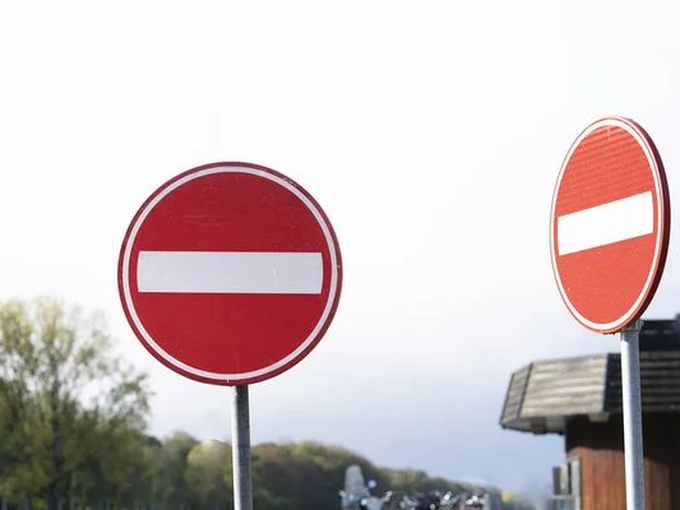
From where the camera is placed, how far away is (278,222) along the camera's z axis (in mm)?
4649

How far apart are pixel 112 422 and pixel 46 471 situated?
334cm

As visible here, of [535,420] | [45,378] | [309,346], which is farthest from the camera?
[45,378]

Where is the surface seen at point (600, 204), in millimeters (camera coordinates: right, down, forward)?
(892, -173, 5051)

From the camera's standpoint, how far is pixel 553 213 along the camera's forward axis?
212 inches

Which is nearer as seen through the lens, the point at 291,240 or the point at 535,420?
the point at 291,240

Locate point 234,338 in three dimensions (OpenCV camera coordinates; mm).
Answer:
(-329, 260, 4584)

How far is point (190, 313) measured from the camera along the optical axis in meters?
4.65

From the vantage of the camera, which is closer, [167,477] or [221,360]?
[221,360]

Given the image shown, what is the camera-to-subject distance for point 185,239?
4690mm

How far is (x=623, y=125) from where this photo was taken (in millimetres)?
5003

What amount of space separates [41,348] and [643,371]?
4375 cm

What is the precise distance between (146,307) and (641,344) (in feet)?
62.1

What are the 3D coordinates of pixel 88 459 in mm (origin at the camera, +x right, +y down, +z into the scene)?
(-10500, 8554, 61676)

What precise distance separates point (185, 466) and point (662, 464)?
5319cm

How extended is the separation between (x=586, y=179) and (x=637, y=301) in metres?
0.59

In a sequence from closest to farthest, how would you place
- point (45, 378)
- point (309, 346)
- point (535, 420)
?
point (309, 346), point (535, 420), point (45, 378)

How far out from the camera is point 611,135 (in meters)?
5.06

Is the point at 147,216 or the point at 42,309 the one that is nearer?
the point at 147,216

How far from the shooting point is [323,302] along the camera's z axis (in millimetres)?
4606

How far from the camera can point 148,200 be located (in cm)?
471

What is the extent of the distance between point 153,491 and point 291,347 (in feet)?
219

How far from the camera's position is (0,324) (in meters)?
60.2
